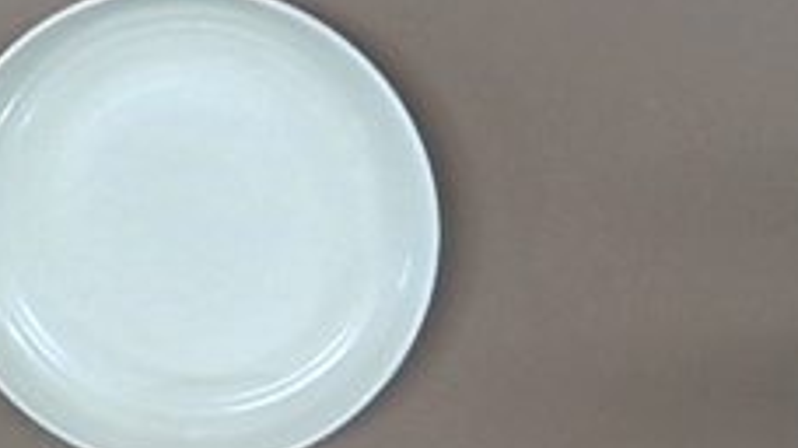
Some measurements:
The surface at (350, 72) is 1.8cm above the tabletop.
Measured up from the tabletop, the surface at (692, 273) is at 0.0cm.
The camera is 54.1cm above the tabletop.
